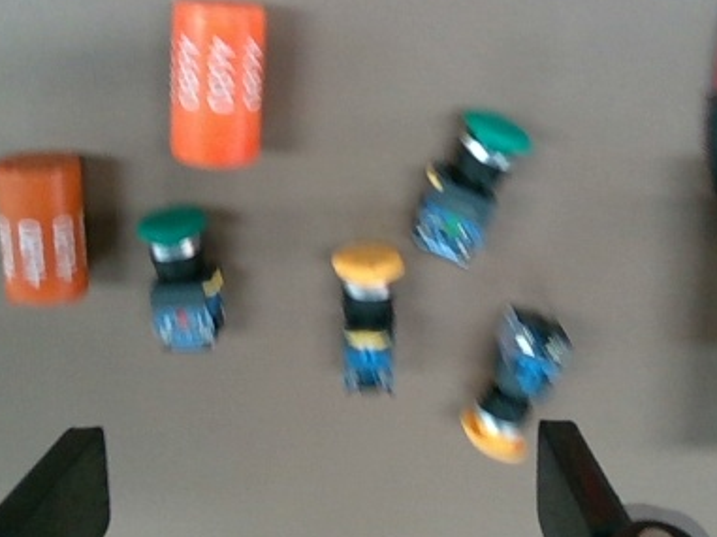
1. Which edge of the image, left or right, should be trimmed inward to remove the orange cylinder seen at (38, 185) while keeping the green-capped button seen at (168, 227)?
left
2. To pan the camera from the green-capped button seen at (168, 227) toward the orange cylinder seen at (38, 185), which way should it not turn, left or right?
right
